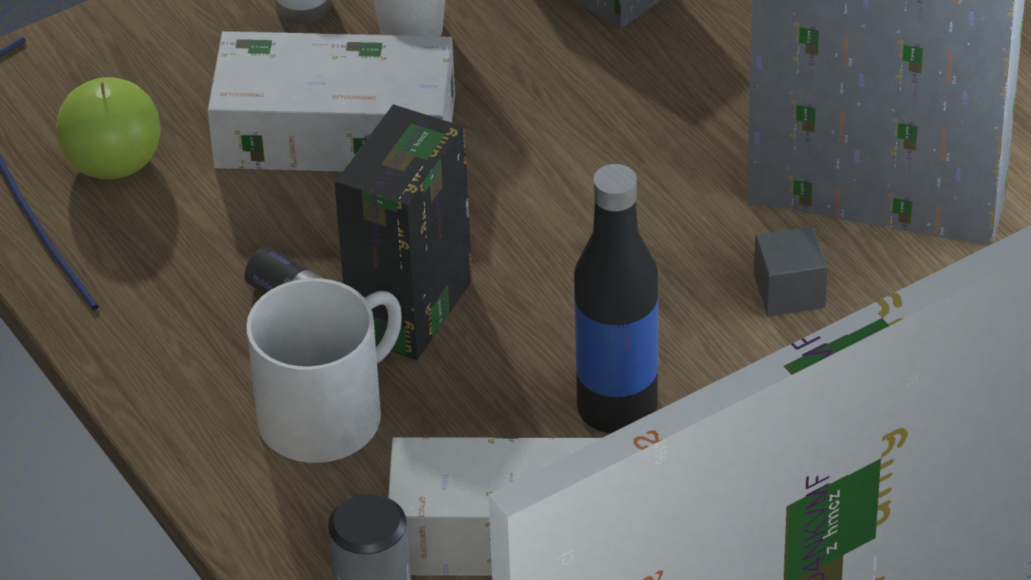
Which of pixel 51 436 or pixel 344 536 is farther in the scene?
pixel 51 436

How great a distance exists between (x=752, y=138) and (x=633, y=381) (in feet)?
0.85

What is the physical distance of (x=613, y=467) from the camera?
203.5 centimetres

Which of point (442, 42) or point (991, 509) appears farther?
point (442, 42)

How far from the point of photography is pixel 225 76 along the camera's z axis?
2889 mm

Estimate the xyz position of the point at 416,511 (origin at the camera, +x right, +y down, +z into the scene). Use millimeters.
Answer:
(-69, 155, 2563)

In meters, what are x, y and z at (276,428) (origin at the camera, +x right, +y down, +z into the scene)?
(-0.174, 0.101, 2.670)

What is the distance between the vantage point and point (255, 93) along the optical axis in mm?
2874

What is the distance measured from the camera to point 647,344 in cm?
264.2

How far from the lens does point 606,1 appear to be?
300.4cm

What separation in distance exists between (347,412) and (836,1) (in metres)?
0.47

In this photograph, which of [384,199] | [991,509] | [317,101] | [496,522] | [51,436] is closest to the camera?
[496,522]

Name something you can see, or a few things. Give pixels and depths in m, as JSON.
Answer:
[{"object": "box", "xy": [407, 223], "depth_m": 2.650}]

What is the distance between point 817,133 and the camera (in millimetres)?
2791

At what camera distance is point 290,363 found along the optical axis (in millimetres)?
2728

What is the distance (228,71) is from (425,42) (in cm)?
15.8

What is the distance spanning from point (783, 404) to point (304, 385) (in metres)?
0.61

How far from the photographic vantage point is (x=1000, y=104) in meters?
2.72
